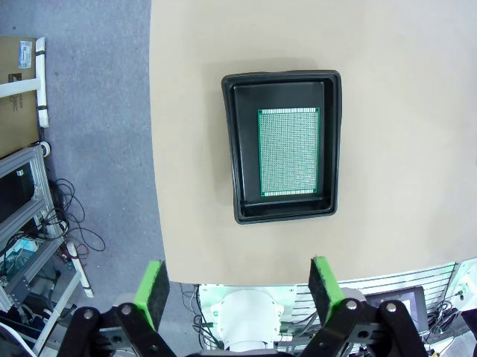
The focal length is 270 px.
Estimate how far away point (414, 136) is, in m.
0.339
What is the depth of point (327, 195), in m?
0.354
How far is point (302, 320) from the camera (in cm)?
62.8
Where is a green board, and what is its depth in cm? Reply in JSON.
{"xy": [288, 130], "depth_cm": 33.8}
